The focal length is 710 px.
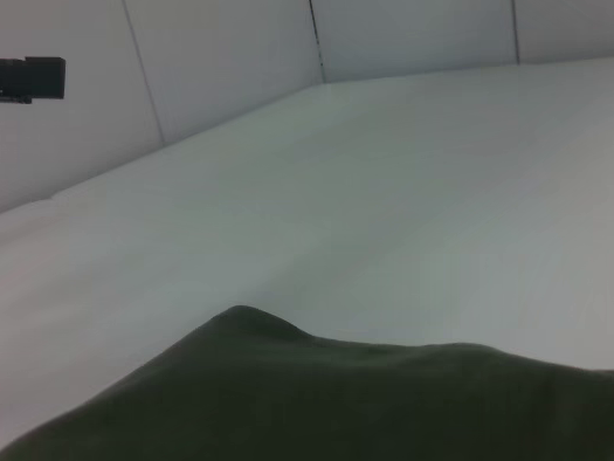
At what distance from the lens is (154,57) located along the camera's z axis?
106.8 centimetres

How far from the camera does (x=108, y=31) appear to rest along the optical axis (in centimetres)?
100.4

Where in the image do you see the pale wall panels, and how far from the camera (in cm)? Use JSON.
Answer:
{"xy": [225, 23], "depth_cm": 115.9}

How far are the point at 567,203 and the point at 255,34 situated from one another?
2.629ft

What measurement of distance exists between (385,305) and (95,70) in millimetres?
715

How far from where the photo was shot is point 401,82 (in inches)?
45.88

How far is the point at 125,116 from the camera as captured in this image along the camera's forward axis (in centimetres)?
103.9

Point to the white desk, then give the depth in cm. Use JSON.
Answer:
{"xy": [386, 188], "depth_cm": 65.4}

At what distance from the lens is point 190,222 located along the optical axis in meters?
0.683

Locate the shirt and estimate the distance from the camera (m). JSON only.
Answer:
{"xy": [386, 433], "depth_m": 0.304}

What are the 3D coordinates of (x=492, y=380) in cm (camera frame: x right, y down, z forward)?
(8.5, 6.9, 32.7)

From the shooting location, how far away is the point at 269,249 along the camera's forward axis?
1.857 ft

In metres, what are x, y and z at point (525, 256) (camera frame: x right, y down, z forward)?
(0.139, 0.017, 0.455)

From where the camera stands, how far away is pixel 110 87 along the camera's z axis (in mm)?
1016

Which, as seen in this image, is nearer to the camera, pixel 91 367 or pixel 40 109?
pixel 91 367

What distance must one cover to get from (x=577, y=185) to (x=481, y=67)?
1.983ft

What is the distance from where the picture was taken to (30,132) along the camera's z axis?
93.4 centimetres

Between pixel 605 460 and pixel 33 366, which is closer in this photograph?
pixel 605 460

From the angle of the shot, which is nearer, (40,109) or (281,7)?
(40,109)

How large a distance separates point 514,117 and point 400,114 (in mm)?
183
